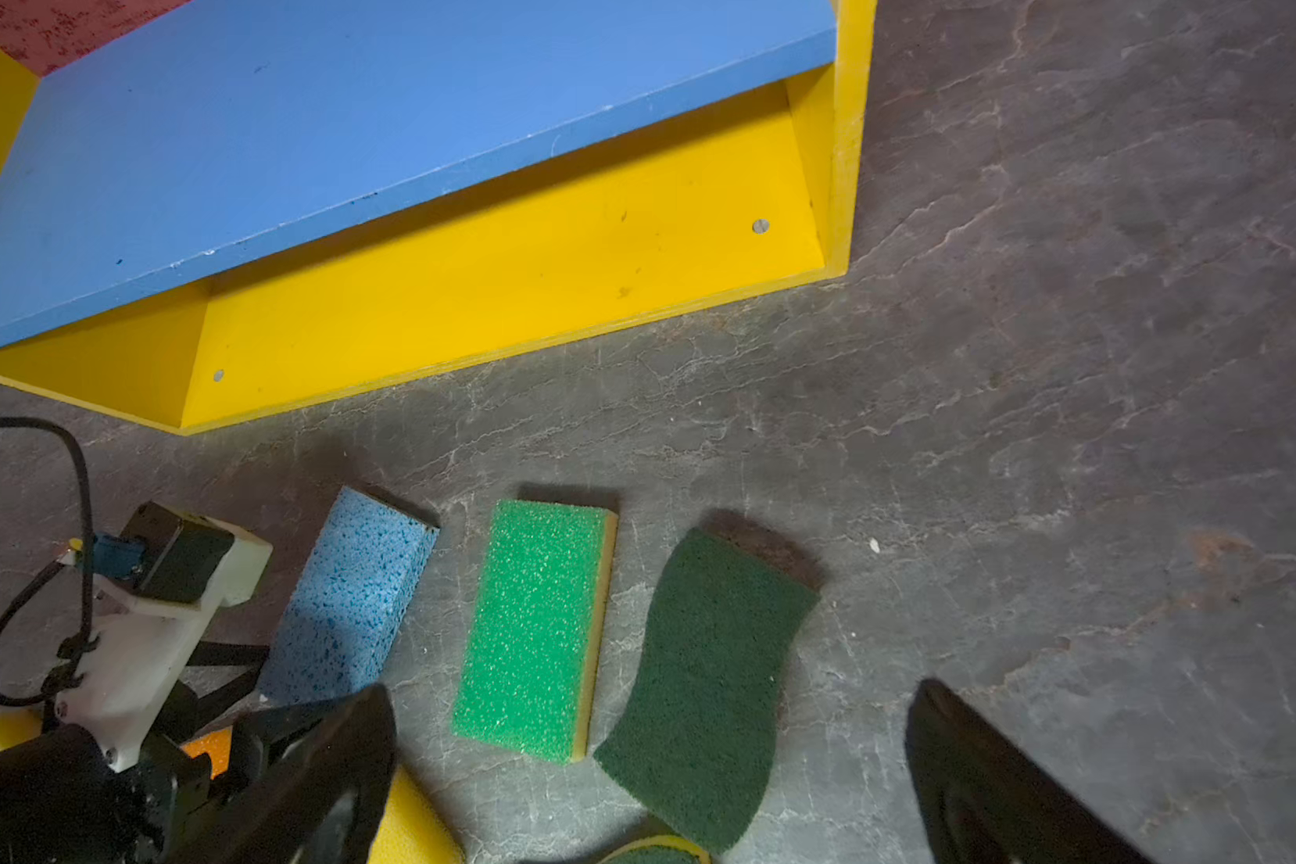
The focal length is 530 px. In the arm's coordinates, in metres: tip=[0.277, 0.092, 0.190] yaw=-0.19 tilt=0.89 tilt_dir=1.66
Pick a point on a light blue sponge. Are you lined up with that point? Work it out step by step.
Light blue sponge: at (341, 620)
Where the gripper would land if it went straight down: (751, 671)
Offset right in the image ≈ -0.239 m
Offset up in the image ≈ 0.024 m
Image right, in the arm's axes = (cos(yaw), sin(yaw)) = (cos(-0.19), sin(-0.19)) = (0.982, -0.189)
Image up, in the arm's axes = (-sin(yaw), cos(yaw)) = (0.189, 0.982)
Move = offset right × image right + offset up × image up = -0.239 × (0.982, -0.189) + 0.024 × (0.189, 0.982) = (-0.230, 0.069) m
Target = tip + move = (0.277, 0.092) + (-0.230, 0.069) = (0.047, 0.161) m
Length of the move = √((-0.230)² + 0.069²) = 0.240 m
Lined up (within 0.02 m)? 0.240 ≥ 0.02, so no
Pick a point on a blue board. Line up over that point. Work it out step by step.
Blue board: at (341, 89)
Where the gripper would land if it went straight down: (751, 671)
Offset right in the image ≈ -0.153 m
Offset up in the image ≈ 0.239 m
Image right, in the arm's axes = (cos(yaw), sin(yaw)) = (cos(-0.19), sin(-0.19)) = (0.982, -0.189)
Image up, in the arm's axes = (-sin(yaw), cos(yaw)) = (0.189, 0.982)
Move = offset right × image right + offset up × image up = -0.153 × (0.982, -0.189) + 0.239 × (0.189, 0.982) = (-0.105, 0.264) m
Target = tip + move = (0.277, 0.092) + (-0.105, 0.264) = (0.172, 0.356) m
Length of the move = √((-0.105)² + 0.264²) = 0.284 m
Already lined up (within 0.02 m)? 0.284 ≥ 0.02, so no
